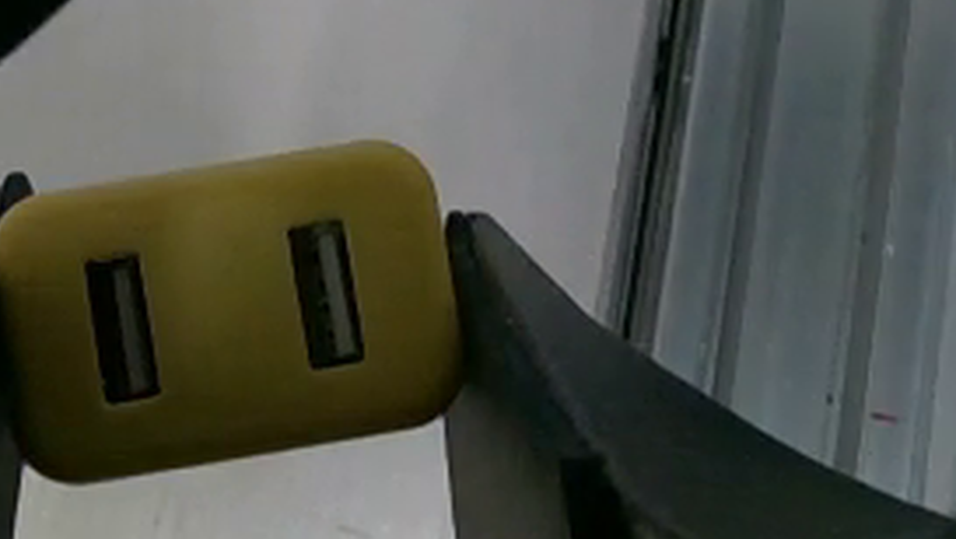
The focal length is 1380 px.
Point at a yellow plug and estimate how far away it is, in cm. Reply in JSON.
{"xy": [225, 309], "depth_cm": 11.9}
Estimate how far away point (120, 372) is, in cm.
11.8
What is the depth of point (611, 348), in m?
0.102
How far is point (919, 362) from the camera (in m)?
0.304
